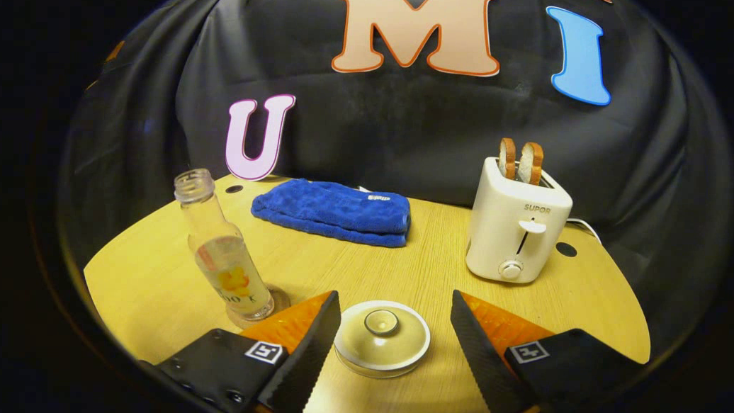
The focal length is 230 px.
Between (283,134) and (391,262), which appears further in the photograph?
(283,134)

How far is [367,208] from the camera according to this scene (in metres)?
0.457

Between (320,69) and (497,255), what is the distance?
2.015ft

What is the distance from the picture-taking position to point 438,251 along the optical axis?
1.243ft

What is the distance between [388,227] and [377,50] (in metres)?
0.449

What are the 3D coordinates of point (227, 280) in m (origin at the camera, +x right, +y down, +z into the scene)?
(-0.139, 0.082, 0.182)

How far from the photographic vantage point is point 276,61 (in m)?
0.518

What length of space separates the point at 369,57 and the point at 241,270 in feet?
1.731

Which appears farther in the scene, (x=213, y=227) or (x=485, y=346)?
(x=213, y=227)

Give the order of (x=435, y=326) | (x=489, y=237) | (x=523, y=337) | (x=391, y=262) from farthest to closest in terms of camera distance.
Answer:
(x=391, y=262)
(x=489, y=237)
(x=435, y=326)
(x=523, y=337)

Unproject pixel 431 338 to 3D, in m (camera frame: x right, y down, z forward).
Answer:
(0.068, 0.176, 0.215)

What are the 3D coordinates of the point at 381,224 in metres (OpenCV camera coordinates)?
(0.025, 0.036, 0.395)

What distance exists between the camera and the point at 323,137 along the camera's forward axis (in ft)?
1.974

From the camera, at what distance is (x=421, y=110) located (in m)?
0.464

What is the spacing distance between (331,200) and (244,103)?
1.773 ft

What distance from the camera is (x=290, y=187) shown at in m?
0.519

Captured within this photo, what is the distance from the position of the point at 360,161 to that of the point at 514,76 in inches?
17.78

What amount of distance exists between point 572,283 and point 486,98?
45.3 centimetres

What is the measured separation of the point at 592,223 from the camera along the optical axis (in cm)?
35.2

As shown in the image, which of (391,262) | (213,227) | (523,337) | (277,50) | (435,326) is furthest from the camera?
(277,50)

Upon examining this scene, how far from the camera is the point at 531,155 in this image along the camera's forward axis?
0.283 meters

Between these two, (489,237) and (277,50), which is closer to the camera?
(489,237)

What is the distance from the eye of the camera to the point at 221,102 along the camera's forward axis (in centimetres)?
64.4
